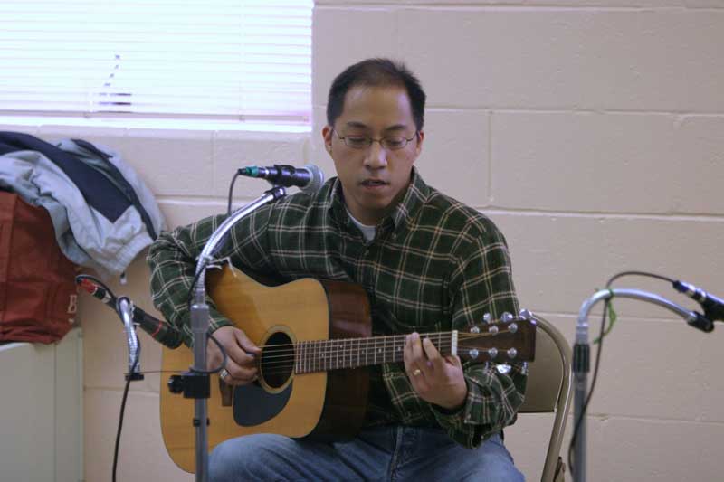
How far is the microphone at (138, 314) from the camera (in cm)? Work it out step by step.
Edges: (79, 274), (180, 345)
Actual size across the line of sight ~ 18.5 cm
Size in the image = sqrt((180 - 79)**2 + (345 - 274)**2) = 123 px
Focal length ~ 2060 px
Distance = focal length * actual size / size in the image = 2060 * 18.5 / 123 = 309.8 cm
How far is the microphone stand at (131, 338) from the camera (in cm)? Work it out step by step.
Edges: (124, 296), (135, 380)
Actual size across the line of sight ~ 12.5 cm
Size in the image = sqrt((135 - 124)**2 + (380 - 296)**2) = 85 px
Distance = focal length * actual size / size in the image = 2060 * 12.5 / 85 = 302.9 cm
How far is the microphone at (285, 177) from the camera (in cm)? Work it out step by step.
Edges: (238, 169), (323, 180)
Actual size across the line of sight ~ 12.8 cm
Size in the image = sqrt((323 - 238)**2 + (180 - 169)**2) = 86 px
Distance = focal length * actual size / size in the image = 2060 * 12.8 / 86 = 306.6 cm
